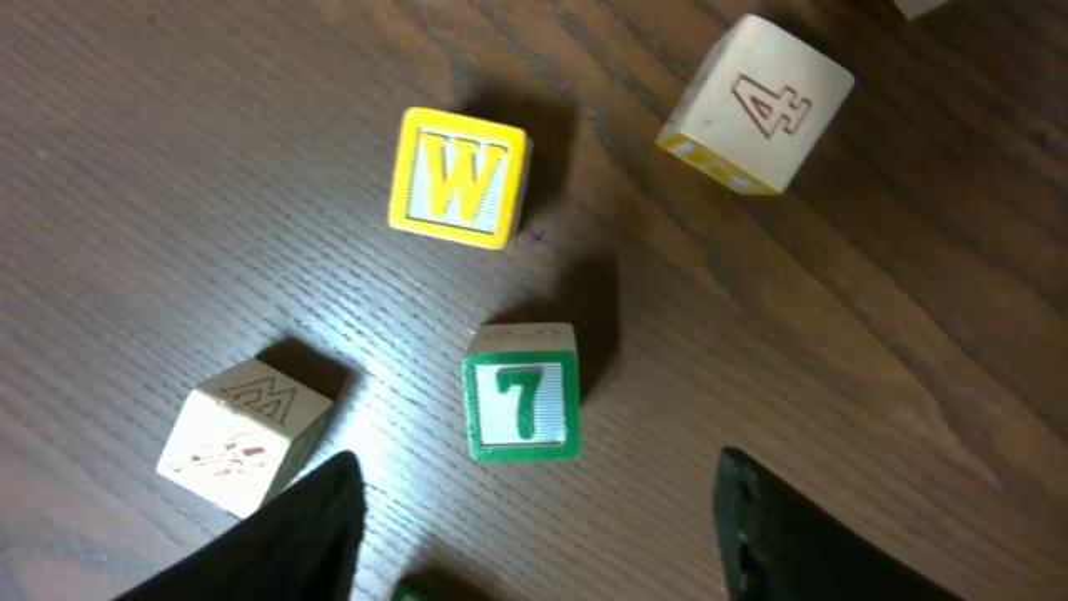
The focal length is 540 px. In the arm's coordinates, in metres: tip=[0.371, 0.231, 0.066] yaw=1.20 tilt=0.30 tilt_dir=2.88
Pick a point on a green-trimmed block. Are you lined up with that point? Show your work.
Green-trimmed block: pixel (521, 361)
Where the gripper would land: (534, 416)
Gap right in the image ≈ -0.003 m
Gap up in the image ≈ 0.014 m
Image right, in the arm's axes = (cos(yaw), sin(yaw)) = (cos(1.20), sin(1.20)) = (0.362, 0.932)
Image up, in the arm's axes = (-sin(yaw), cos(yaw)) = (-0.932, 0.362)
Move = gap right * image right + gap up * image up = -0.003 * (0.362, 0.932) + 0.014 * (-0.932, 0.362) = (-0.014, 0.002) m
New position = tip + move = (0.371, 0.231) + (-0.014, 0.002) = (0.357, 0.233) m
Distance to move = sqrt((-0.014)^2 + 0.002^2) = 0.014 m
Lined up (within 0.02 m)? 0.014 < 0.02, so yes
